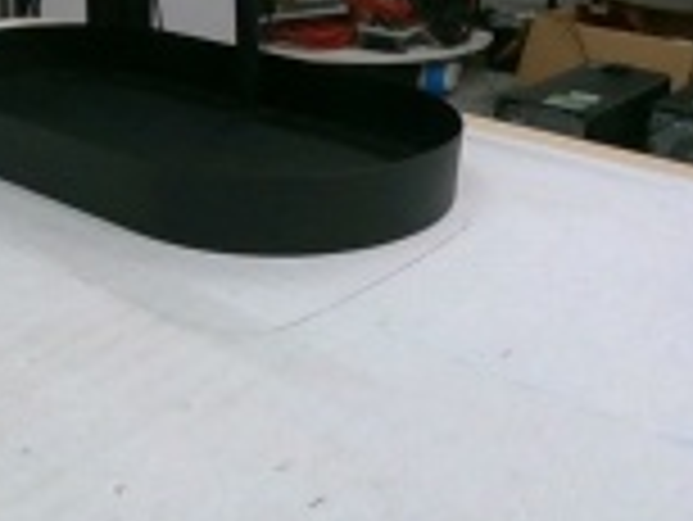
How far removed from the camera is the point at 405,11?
3265 mm

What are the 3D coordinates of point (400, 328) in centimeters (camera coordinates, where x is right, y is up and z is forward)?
(1.5, -1.9, 29.7)

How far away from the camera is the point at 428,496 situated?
8.89 inches

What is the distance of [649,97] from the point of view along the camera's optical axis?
1.827 meters

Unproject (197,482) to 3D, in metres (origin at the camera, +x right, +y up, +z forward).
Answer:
(-0.034, -0.049, 0.225)

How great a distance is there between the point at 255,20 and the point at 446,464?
299 mm

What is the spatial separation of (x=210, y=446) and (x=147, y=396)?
2.7 centimetres

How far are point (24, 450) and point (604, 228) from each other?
23.3 cm

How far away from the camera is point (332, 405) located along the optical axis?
0.258m

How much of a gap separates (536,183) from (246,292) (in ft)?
0.528

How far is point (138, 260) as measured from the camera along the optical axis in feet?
1.095

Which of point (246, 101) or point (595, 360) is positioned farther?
point (246, 101)

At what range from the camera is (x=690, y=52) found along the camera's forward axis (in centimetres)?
246.8

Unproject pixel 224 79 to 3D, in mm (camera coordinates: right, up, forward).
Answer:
(-64, 95, 505)

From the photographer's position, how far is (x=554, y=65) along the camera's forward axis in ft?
9.138

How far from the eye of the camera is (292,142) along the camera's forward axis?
453 millimetres

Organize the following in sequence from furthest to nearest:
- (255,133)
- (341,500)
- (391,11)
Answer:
(391,11) > (255,133) > (341,500)

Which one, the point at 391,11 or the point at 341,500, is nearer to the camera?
the point at 341,500

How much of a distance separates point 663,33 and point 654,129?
43.30 inches

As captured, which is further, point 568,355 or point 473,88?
point 473,88

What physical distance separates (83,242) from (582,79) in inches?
64.13

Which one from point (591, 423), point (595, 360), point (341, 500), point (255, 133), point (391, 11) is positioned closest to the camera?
point (341, 500)

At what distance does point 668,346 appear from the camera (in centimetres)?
29.5
